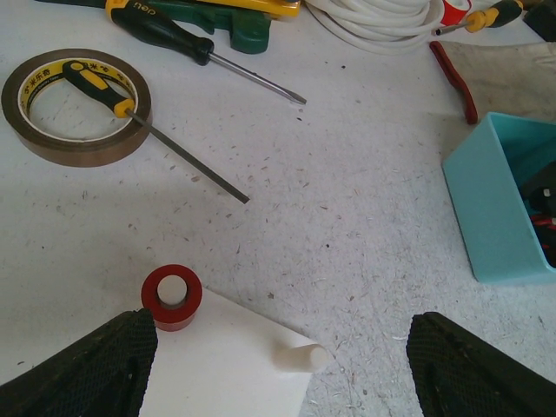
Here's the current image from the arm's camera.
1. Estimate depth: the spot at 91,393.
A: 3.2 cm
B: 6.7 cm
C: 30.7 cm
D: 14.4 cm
B
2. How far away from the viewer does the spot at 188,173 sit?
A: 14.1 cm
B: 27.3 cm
B
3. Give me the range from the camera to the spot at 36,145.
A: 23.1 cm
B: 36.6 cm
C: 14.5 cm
A
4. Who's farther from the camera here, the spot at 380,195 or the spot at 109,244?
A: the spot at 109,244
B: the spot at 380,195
B
